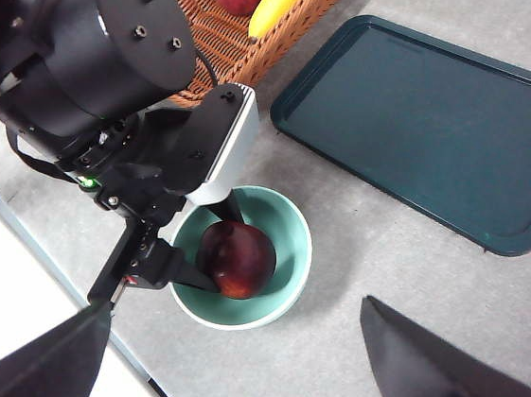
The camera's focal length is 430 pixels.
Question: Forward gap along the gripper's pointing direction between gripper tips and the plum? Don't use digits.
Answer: Eighteen centimetres.

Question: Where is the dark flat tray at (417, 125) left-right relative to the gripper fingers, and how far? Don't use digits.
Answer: Right by seventeen centimetres.

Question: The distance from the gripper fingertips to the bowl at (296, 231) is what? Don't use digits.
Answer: Twenty-three centimetres.

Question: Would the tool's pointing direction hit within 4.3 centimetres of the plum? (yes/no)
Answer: No.

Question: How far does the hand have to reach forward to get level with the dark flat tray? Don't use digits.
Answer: Twenty-nine centimetres.

